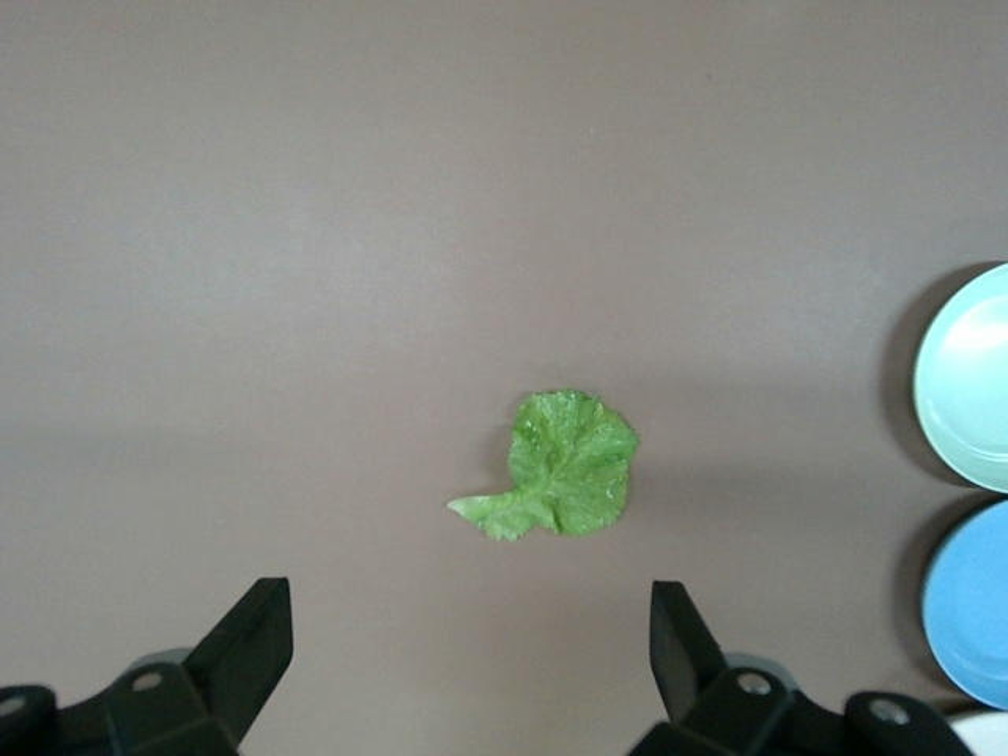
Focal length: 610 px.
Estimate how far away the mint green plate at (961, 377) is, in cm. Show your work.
Physical size ~ 15.7 cm
Opposite edges: (960, 289), (960, 474)
Apparent size = 474 - 289 = 185 px
Depth = focal length * physical size / apparent size = 610 * 15.7 / 185 = 51.8 cm
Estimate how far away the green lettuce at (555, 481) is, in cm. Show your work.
Physical size ~ 14.3 cm
Opposite edges: (512, 540), (608, 409)
Apparent size = sqrt((608 - 512)**2 + (540 - 409)**2) = 162 px
Depth = focal length * physical size / apparent size = 610 * 14.3 / 162 = 53.8 cm
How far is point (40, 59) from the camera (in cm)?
50.7
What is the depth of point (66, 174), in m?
0.516
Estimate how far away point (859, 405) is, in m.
0.533
